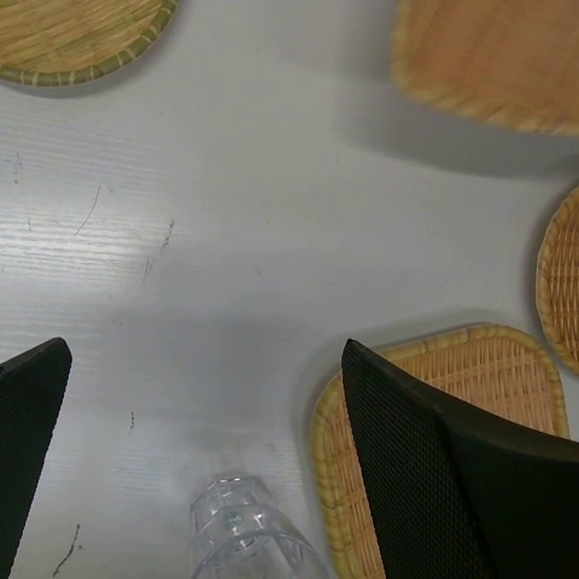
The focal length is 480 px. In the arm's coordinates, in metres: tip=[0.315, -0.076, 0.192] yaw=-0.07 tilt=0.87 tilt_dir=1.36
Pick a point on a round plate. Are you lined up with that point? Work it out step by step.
Round plate: at (572, 284)
Going straight down, the gripper lands at: (171, 312)
Gap right in the picture ≈ 0.301 m
Gap up in the picture ≈ 0.021 m
Picture right, in the arm's axes = (cos(yaw), sin(yaw)) = (cos(-0.07), sin(-0.07)) = (0.998, -0.070)
Picture up, in the arm's axes = (-sin(yaw), cos(yaw)) = (0.070, 0.998)
Move = gap right × picture right + gap up × picture up = 0.301 × (0.998, -0.070) + 0.021 × (0.070, 0.998) = (0.302, 0.000) m
New position = tip + move = (0.315, -0.076) + (0.302, 0.000) = (0.617, -0.076) m
Length of the move = √(0.302² + 0.000²) = 0.302 m
Lined up (within 0.02 m)? 0.302 ≥ 0.02, so no
